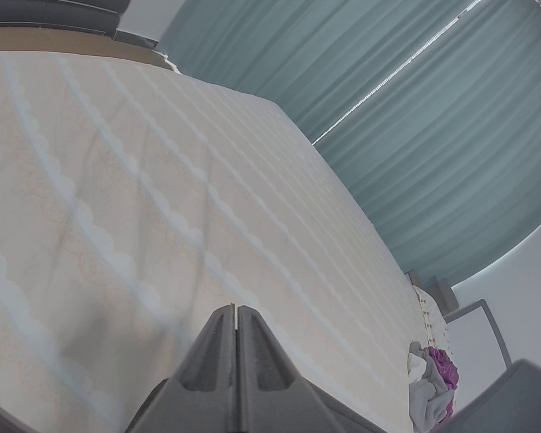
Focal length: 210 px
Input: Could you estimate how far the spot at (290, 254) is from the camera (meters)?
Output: 0.322 meters
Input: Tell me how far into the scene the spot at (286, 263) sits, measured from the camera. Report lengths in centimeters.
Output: 30.1 centimeters
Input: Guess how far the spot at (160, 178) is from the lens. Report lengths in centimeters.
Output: 20.5 centimeters
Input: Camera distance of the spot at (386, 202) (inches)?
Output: 53.6 inches
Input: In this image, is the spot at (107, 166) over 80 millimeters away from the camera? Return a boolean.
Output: true
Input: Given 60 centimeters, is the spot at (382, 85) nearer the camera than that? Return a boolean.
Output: false
